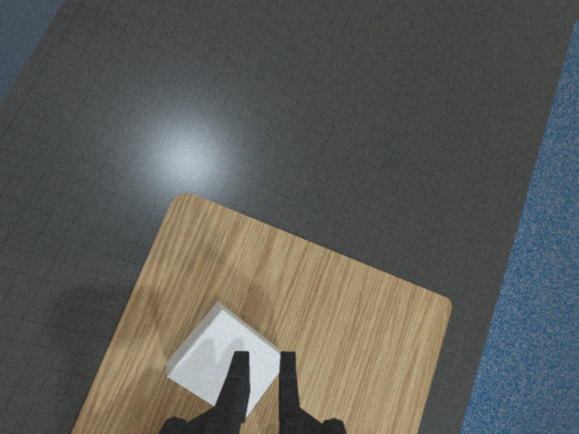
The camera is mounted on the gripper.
I'd like to know the distance between the point at (231, 263) and the box at (215, 353). (Unit: centimetres) Round it. Answer: 7 centimeters
Give the depth of the point at (433, 123) relative to the camera. (Unit: centimetres) Round it. Answer: 35 centimeters
The point at (299, 233) and the point at (505, 408): how much farther off is the second one, in centimetres? Round it. Answer: 143 centimeters
How far does the point at (299, 233) sit from the point at (541, 209), in centimetres? Round it. Answer: 222 centimeters
What's the z-distance of the point at (281, 289) from the camera, in centimetres? Round it. Answer: 27 centimeters
the point at (541, 209) or the point at (231, 263) nearer to camera Answer: the point at (231, 263)
Checking: how far is the box at (215, 353) from my camera right now, in centimetres? Round it. Answer: 23 centimeters
